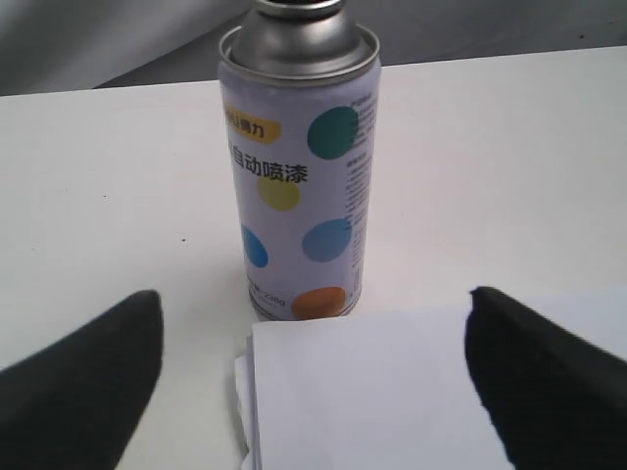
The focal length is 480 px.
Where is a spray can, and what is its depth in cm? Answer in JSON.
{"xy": [299, 72], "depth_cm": 15.3}
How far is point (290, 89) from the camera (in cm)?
15.3
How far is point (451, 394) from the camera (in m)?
0.202
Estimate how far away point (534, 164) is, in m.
0.337
